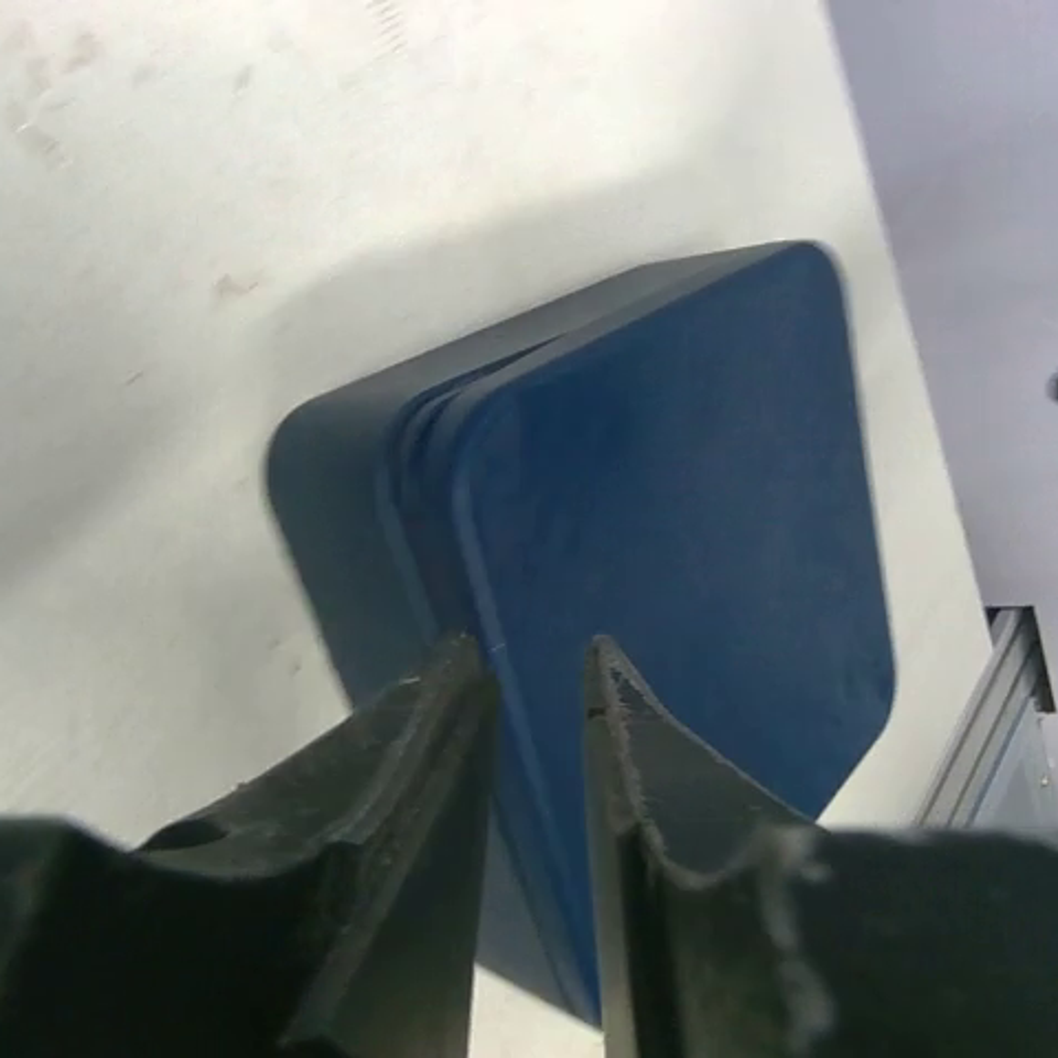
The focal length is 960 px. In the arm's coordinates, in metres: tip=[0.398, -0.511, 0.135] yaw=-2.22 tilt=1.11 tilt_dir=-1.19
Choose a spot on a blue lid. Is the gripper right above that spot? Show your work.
Blue lid: at (633, 497)
Where the gripper would land: (195, 604)
Offset right in the picture ~ 0.081 m
Offset up in the picture ~ 0.027 m
Picture right, in the arm's axes = (cos(yaw), sin(yaw)) = (cos(-2.22), sin(-2.22)) = (-0.605, -0.797)
Picture up, in the arm's axes = (-sin(yaw), cos(yaw)) = (0.797, -0.605)
Move = offset right * picture right + offset up * picture up = 0.081 * (-0.605, -0.797) + 0.027 * (0.797, -0.605) = (-0.027, -0.081) m
New position = tip + move = (0.398, -0.511) + (-0.027, -0.081) = (0.371, -0.592) m
Length of the move = sqrt((-0.027)**2 + (-0.081)**2) = 0.085 m
Lined up (within 0.02 m)? 0.085 >= 0.02, so no
